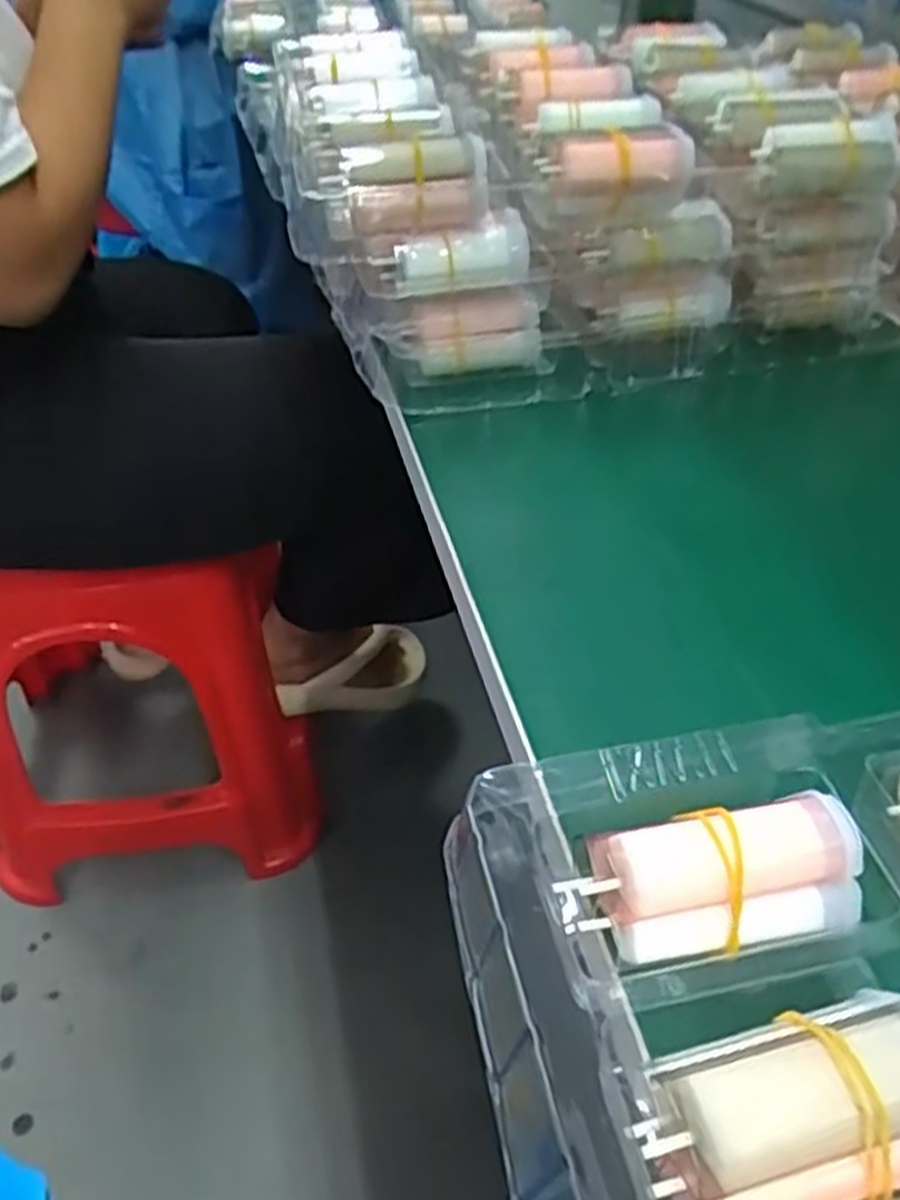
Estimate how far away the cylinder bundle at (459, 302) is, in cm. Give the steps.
Edges: (490, 212), (489, 370)
Actual size ≈ 8.0 cm
Apparent size = √((490 - 489)² + (370 - 212)²) = 158 px
Focal length ≈ 890 px
Distance = focal length · actual size / apparent size = 890 · 8.0 / 158 = 45.1 cm
